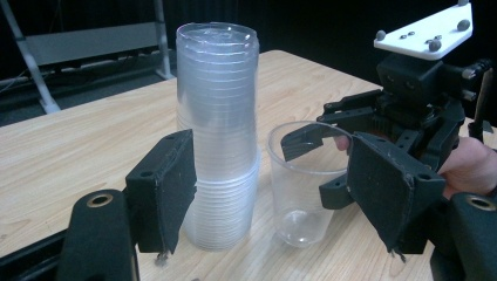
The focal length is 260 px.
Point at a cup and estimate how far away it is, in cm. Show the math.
Pixel: (310, 160)
Edges: (291, 244), (313, 122)
Span in the image = √((313 - 291)² + (244 - 122)²) = 124 px
Real span ≈ 11.1 cm
Depth = focal length × real span / span in the image = 260 × 11.1 / 124 = 23.3 cm
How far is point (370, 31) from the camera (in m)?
1.106
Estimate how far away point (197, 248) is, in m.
0.237
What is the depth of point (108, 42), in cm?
150.6
